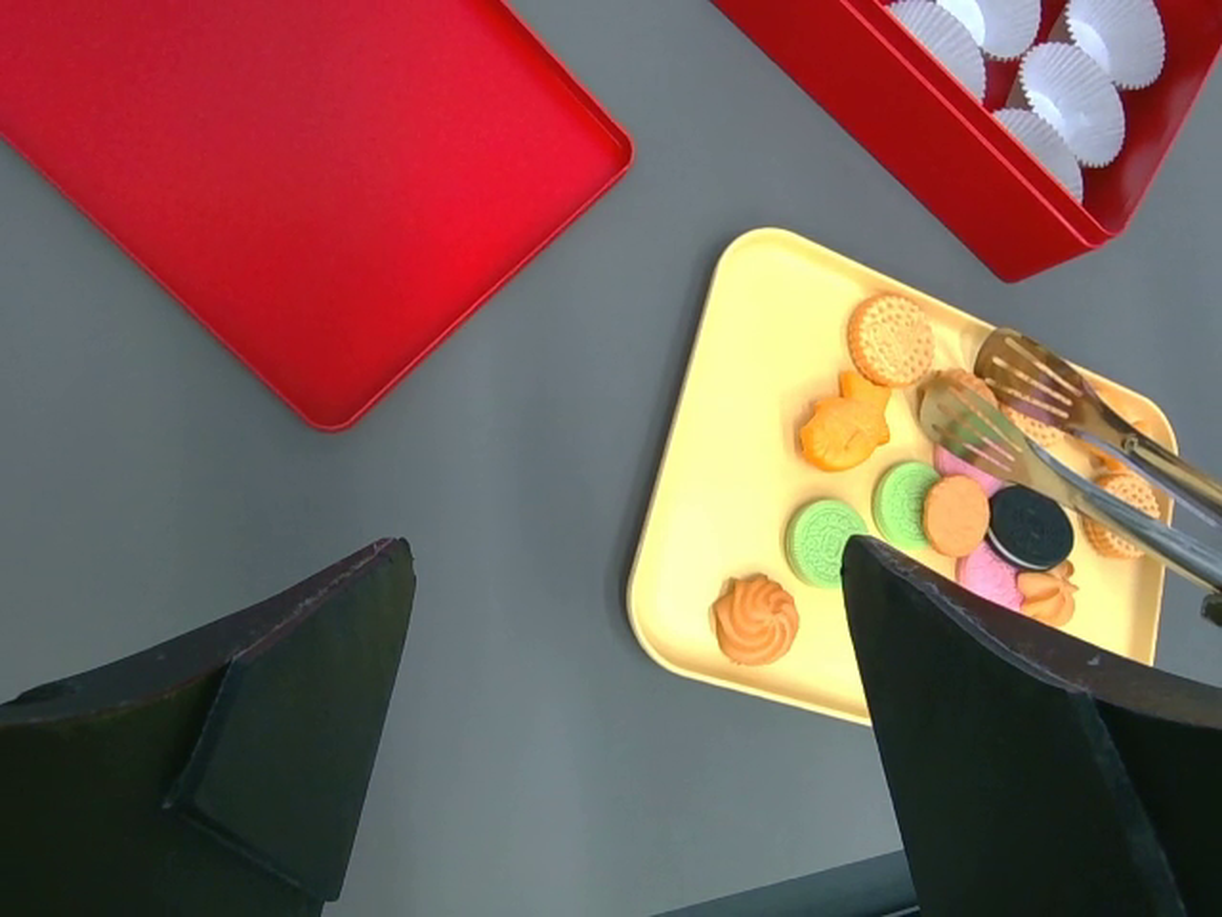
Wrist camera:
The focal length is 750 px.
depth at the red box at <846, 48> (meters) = 0.36
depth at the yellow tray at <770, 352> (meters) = 0.37
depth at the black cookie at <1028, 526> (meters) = 0.38
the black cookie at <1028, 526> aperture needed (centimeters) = 5
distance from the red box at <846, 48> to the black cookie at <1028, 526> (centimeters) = 26
